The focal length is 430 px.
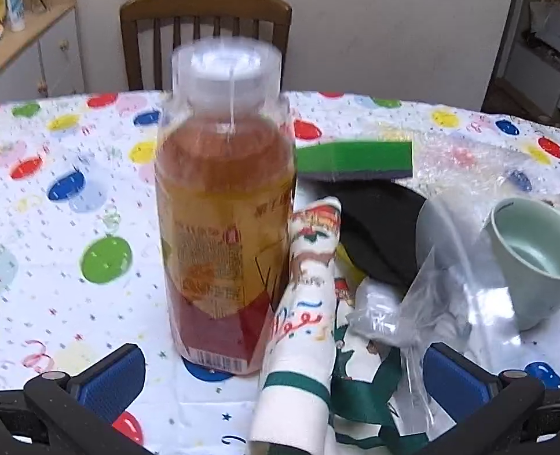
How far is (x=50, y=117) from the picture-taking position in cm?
48.2

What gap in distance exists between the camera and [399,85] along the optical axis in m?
1.25

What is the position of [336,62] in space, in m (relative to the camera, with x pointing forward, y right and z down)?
(1.177, 0.162, -0.476)

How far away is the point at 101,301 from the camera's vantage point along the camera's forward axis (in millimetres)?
288

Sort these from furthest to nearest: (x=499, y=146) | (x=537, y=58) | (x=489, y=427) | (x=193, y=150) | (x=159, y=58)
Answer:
1. (x=537, y=58)
2. (x=159, y=58)
3. (x=499, y=146)
4. (x=193, y=150)
5. (x=489, y=427)

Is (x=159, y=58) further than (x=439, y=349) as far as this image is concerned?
Yes

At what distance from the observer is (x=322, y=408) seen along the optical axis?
142 millimetres

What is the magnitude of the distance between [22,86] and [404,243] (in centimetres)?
73.1

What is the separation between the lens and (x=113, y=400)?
105 mm

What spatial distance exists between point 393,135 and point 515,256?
272mm

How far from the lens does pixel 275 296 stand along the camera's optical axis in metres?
0.22

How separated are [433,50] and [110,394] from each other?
1.32 meters

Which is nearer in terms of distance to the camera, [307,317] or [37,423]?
[37,423]

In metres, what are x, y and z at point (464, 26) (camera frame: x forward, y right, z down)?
(1.126, 0.555, -0.612)

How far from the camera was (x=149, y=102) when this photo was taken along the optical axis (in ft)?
1.68

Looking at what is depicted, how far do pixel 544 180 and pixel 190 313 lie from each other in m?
0.45

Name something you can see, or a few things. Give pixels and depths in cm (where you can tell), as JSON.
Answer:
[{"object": "Christmas-print cloth", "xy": [306, 316], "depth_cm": 17.1}, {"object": "clear plastic bag", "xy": [439, 298]}]

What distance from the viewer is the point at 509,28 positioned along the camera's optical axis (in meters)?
2.50
